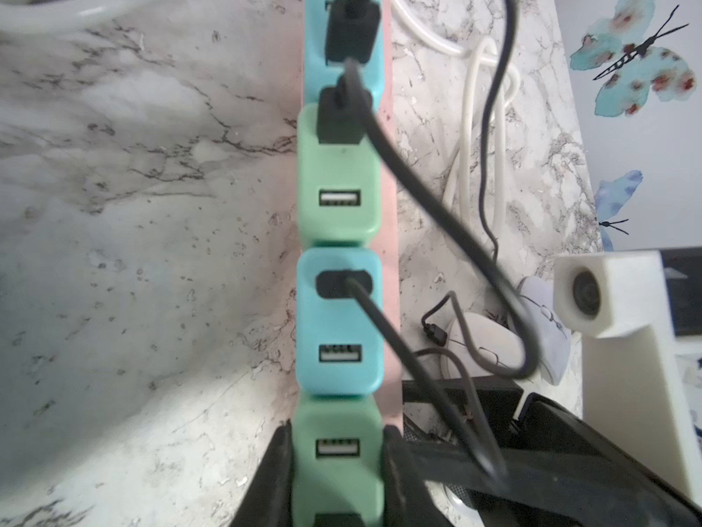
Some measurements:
What's the depth to the point at (636, 494) in centimetres?
9.5cm
Is the point at (322, 73) set back farther from the camera than the point at (596, 319)?
no
I'd like to know the distance between the point at (322, 73) and the point at (345, 183). Measure in centimetres.
3.4cm
Can you tell if the point at (345, 183) is closer to the camera than the point at (117, 251)?
yes
